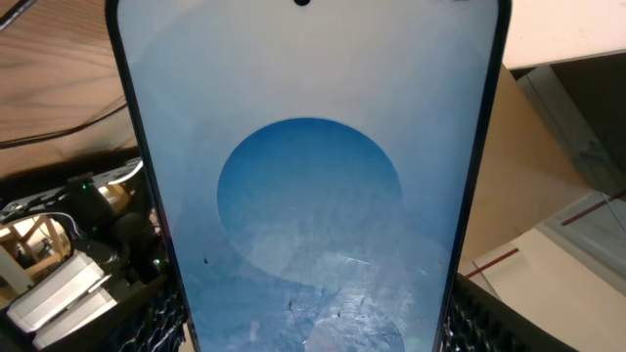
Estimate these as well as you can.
End effector frame, image vertical: up or down toward the phone at <311, 186>?
a: up b: down

a

